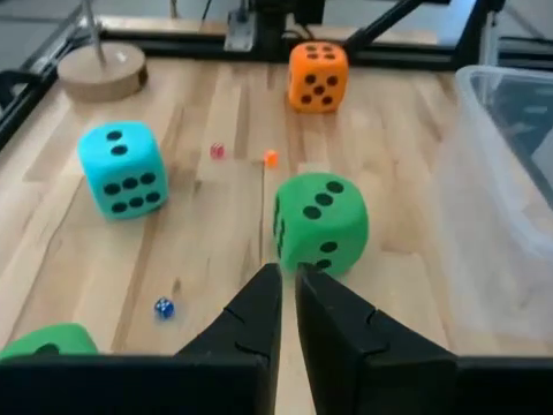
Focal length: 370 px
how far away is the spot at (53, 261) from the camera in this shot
37.5 cm
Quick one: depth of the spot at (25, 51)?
237.4 cm
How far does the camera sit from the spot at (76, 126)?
53.1 cm
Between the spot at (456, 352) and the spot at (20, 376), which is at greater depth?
the spot at (456, 352)
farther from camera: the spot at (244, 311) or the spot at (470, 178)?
the spot at (470, 178)
